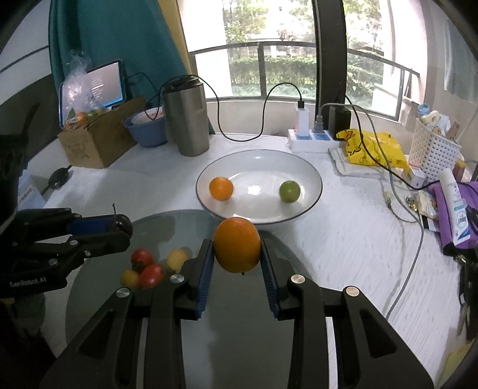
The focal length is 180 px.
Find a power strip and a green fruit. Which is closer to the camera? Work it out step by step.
Power strip: at (311, 139), depth ≈ 34.6 cm
Green fruit: at (289, 191), depth ≈ 22.9 cm
Compare the depths: 22.9 < 34.6
Closer to the camera: green fruit
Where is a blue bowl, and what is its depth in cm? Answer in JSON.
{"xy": [147, 130], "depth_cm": 39.2}
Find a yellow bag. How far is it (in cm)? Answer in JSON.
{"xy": [372, 149], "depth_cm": 24.2}
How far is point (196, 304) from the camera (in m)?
0.068
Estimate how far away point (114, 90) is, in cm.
41.1
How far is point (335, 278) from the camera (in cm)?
15.8
